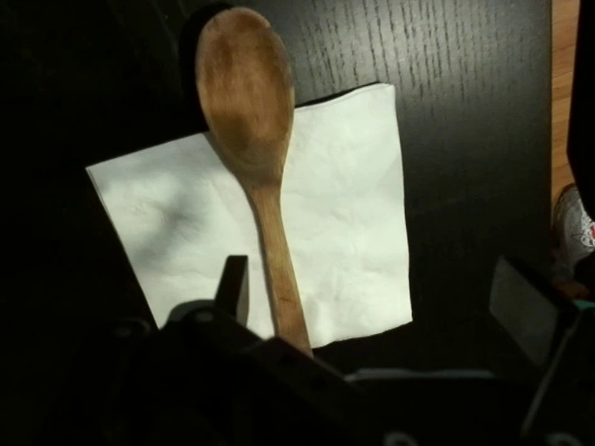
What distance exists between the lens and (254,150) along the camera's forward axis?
244 mm

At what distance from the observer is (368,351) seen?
1.106ft

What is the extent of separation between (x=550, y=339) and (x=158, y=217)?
0.638 feet

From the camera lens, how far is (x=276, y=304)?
0.951 feet

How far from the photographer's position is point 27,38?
200mm

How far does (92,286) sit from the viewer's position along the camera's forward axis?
0.26 m

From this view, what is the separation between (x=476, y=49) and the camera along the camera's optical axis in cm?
26.0

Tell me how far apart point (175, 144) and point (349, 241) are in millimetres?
123

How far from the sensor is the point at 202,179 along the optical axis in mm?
248

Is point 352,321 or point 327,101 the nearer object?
point 327,101

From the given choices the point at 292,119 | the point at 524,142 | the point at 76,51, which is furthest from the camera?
the point at 524,142

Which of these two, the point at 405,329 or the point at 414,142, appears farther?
the point at 405,329

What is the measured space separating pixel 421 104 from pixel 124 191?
6.83 inches

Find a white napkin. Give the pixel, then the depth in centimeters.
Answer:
[348, 229], 28.7 centimeters

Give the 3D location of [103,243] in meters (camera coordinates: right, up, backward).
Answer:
(-0.107, -0.011, -0.249)

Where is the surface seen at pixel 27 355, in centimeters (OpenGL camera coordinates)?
(-16.0, -7.9, -26.5)

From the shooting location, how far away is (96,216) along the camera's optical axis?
0.793 feet

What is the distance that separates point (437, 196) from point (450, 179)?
1.3 cm
